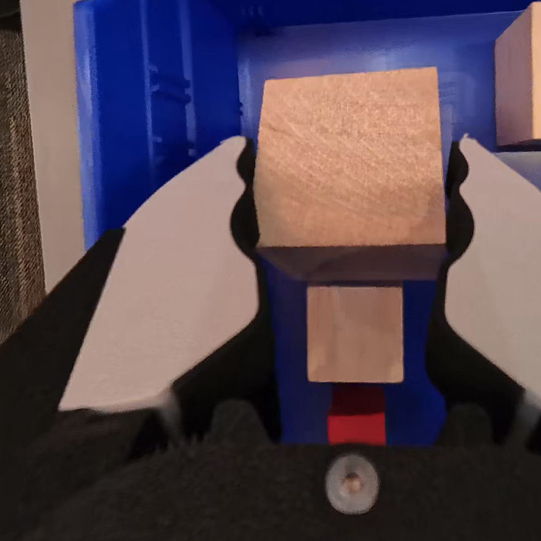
For this image, determine the depth of the cube seen at (348, 162).
A: 7.8 cm
B: 11.7 cm
Answer:
B
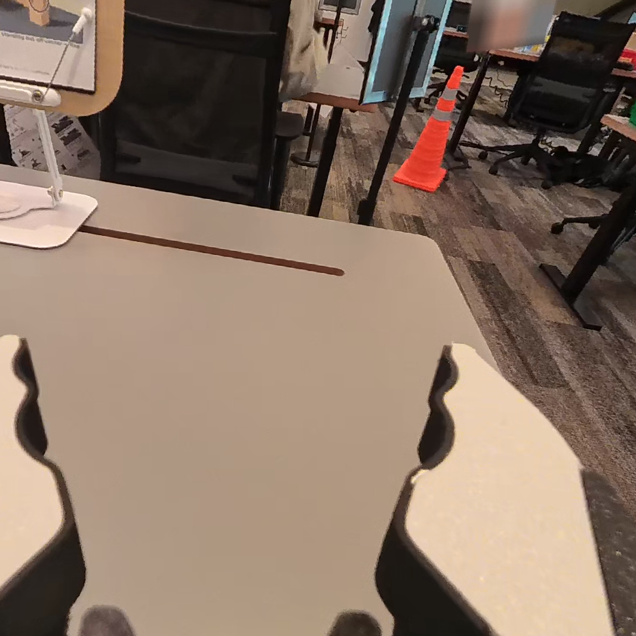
For this image, determine the depth of the black chair seen at (200, 90).
A: 88.1 cm
B: 175.4 cm
C: 124.3 cm
D: 62.5 cm
Answer:
C
